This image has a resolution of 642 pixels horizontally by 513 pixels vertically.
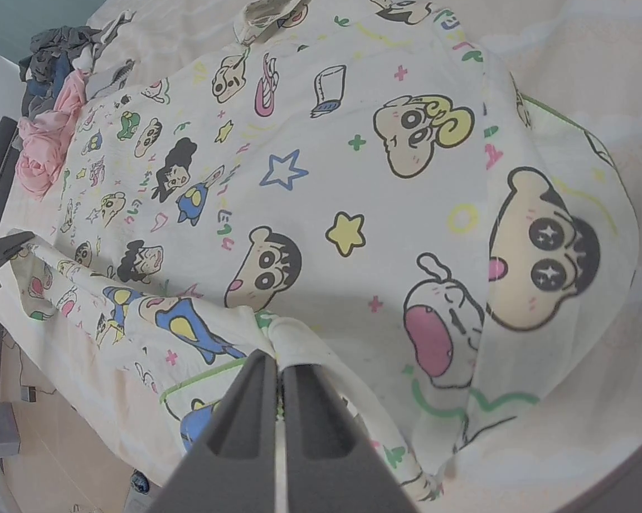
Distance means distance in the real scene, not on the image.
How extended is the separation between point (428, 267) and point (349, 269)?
3.6cm

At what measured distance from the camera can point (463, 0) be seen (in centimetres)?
14.5

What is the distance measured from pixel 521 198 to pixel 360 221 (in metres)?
0.070

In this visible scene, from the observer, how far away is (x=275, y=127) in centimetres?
18.7

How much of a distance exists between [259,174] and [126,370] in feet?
0.691

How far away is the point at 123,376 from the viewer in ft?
0.729

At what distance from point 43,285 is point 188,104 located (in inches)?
12.19

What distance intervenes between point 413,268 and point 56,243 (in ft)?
1.482

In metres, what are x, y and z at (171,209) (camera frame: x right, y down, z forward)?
(-0.125, -0.037, 0.221)

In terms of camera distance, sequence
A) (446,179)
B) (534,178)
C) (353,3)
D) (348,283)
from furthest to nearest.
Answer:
(353,3) → (348,283) → (446,179) → (534,178)

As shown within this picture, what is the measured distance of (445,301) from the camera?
11.3 cm

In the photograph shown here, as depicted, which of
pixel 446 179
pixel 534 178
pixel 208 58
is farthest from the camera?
pixel 208 58

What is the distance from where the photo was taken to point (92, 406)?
241 millimetres

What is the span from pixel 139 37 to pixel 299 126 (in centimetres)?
49.3

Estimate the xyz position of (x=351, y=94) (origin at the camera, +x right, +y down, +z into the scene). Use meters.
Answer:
(0.020, -0.089, 0.146)

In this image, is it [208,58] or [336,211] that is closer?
[336,211]

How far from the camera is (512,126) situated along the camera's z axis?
0.307 ft

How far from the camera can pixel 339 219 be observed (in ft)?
0.472

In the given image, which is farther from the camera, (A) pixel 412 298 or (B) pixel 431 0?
(B) pixel 431 0

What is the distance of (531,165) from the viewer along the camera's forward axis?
9.0 centimetres

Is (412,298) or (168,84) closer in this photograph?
(412,298)

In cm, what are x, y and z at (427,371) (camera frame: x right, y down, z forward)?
(4.2, 4.5, 11.1)

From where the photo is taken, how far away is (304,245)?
15.2 cm
